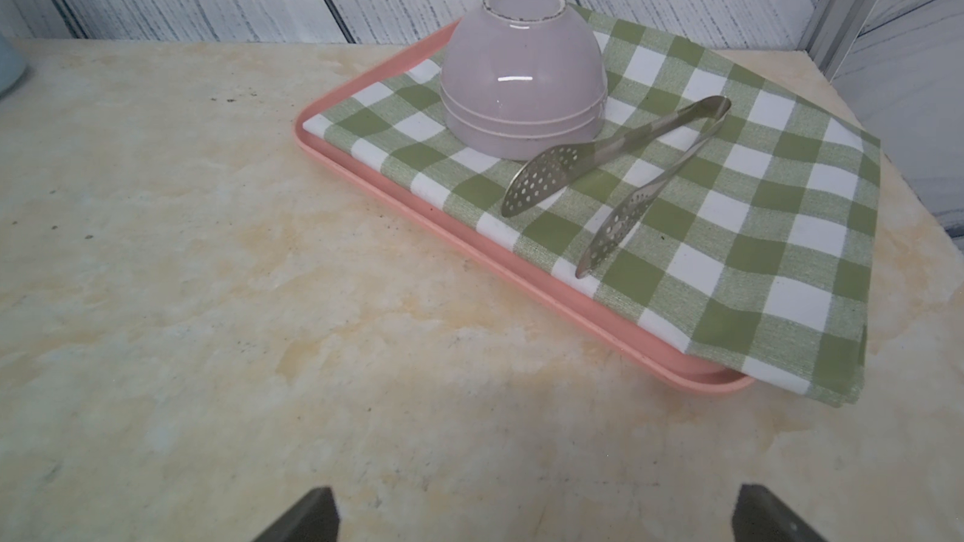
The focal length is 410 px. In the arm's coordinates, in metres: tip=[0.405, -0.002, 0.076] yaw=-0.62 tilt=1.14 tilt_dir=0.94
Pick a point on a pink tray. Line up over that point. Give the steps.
Pink tray: pixel (405, 203)
Where the gripper would land: (537, 530)
Error right in the image ≈ -0.078 m
Error up in the image ≈ 0.147 m
Image right, in the arm's axes = (cos(yaw), sin(yaw)) = (cos(-0.62), sin(-0.62)) = (0.814, -0.581)
Image up, in the arm's axes = (-sin(yaw), cos(yaw)) = (0.581, 0.814)
Move = error right * image right + error up * image up = -0.078 * (0.814, -0.581) + 0.147 * (0.581, 0.814) = (0.022, 0.165) m
New position = tip + move = (0.405, -0.002) + (0.022, 0.165) = (0.427, 0.163) m
Distance to move = sqrt(0.022^2 + 0.165^2) = 0.166 m
Already lined up (within 0.02 m)? 0.166 >= 0.02, so no
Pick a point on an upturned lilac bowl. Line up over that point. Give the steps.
Upturned lilac bowl: pixel (523, 75)
Where the gripper would land: (537, 530)
Error right in the image ≈ -0.011 m
Error up in the image ≈ 0.176 m
Image right, in the arm's axes = (cos(yaw), sin(yaw)) = (cos(-0.62), sin(-0.62)) = (0.814, -0.581)
Image up, in the arm's axes = (-sin(yaw), cos(yaw)) = (0.581, 0.814)
Move = error right * image right + error up * image up = -0.011 * (0.814, -0.581) + 0.176 * (0.581, 0.814) = (0.093, 0.150) m
New position = tip + move = (0.405, -0.002) + (0.093, 0.150) = (0.498, 0.148) m
Distance to move = sqrt(0.093^2 + 0.150^2) = 0.176 m
Already lined up (within 0.02 m)? 0.176 >= 0.02, so no
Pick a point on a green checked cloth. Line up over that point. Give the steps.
Green checked cloth: pixel (752, 227)
Where the gripper would land: (537, 530)
Error right in the image ≈ 0.108 m
Error up in the image ≈ 0.122 m
Image right, in the arm's axes = (cos(yaw), sin(yaw)) = (cos(-0.62), sin(-0.62)) = (0.814, -0.581)
Image up, in the arm's axes = (-sin(yaw), cos(yaw)) = (0.581, 0.814)
Move = error right * image right + error up * image up = 0.108 * (0.814, -0.581) + 0.122 * (0.581, 0.814) = (0.159, 0.037) m
New position = tip + move = (0.405, -0.002) + (0.159, 0.037) = (0.564, 0.035) m
Distance to move = sqrt(0.159^2 + 0.037^2) = 0.163 m
Already lined up (within 0.02 m)? 0.163 >= 0.02, so no
